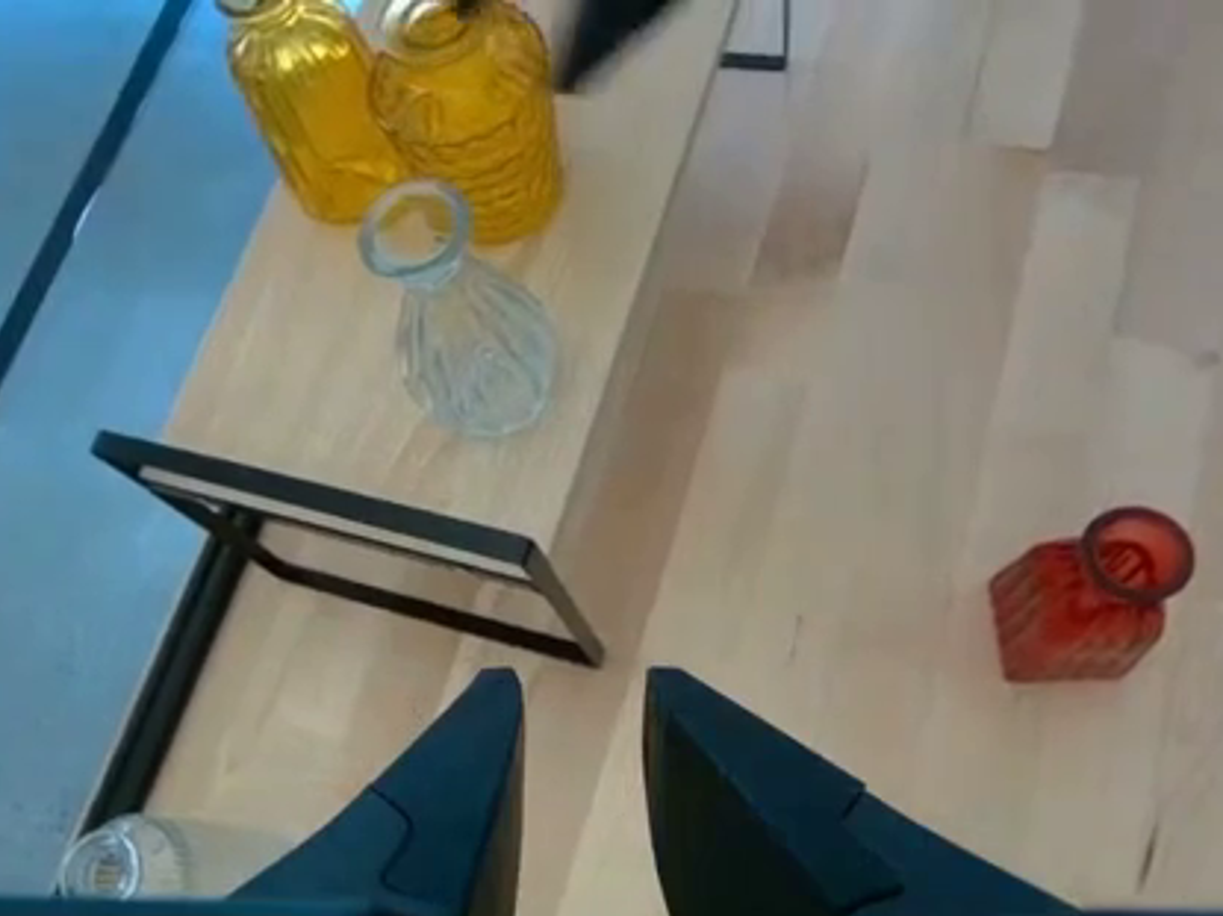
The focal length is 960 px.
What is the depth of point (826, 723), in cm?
46.2
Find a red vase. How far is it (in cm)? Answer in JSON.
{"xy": [1080, 593], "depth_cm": 38.1}
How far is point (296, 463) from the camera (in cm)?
41.2
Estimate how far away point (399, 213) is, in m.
0.308
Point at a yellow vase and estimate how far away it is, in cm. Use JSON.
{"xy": [299, 54], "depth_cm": 37.7}
